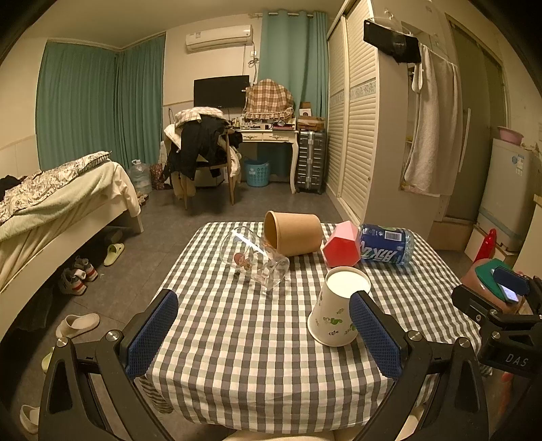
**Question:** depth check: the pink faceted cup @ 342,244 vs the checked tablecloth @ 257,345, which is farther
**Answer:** The pink faceted cup.

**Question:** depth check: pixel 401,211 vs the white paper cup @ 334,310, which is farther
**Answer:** Pixel 401,211.

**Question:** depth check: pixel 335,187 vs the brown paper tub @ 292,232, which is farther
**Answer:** Pixel 335,187.

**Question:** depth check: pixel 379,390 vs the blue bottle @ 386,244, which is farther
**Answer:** The blue bottle @ 386,244.

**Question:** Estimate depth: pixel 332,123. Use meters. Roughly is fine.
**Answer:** About 2.02 m.

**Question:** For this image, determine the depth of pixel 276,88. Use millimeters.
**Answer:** About 2055 mm.

